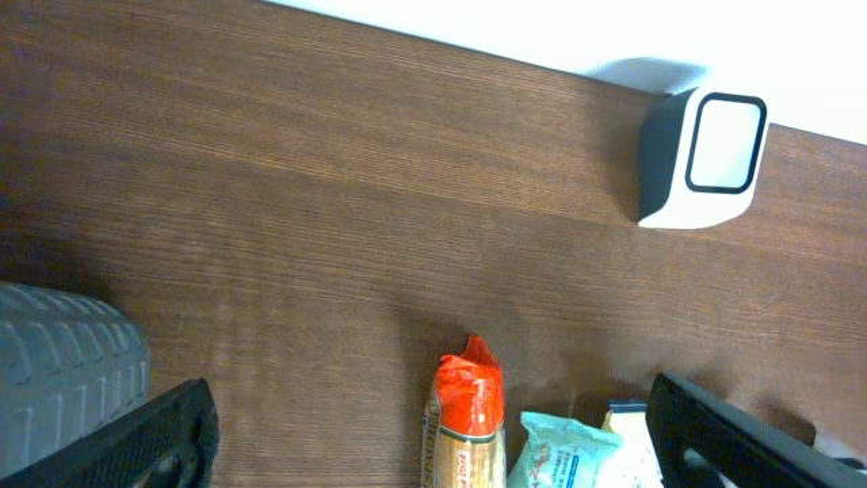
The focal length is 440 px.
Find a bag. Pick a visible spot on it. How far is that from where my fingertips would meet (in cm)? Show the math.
Where the fingertips would meet: at (431, 400), depth ≈ 9.5 cm
Bag: at (465, 411), depth ≈ 33.2 cm
Forward = object depth − fingertip depth = 33.2 − 9.5 = 23.7 cm
Right of the fingertips ≈ 2.3 cm
Down from the fingertips ≈ 9.2 cm
Distance = √(forward² + right² + down²) = √(23.7² + 2.3² + 9.2²) = 25.5 cm
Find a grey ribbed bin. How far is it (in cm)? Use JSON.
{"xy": [73, 347], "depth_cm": 23.2}
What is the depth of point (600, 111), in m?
0.457
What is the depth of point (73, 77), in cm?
35.2
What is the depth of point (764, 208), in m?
0.490
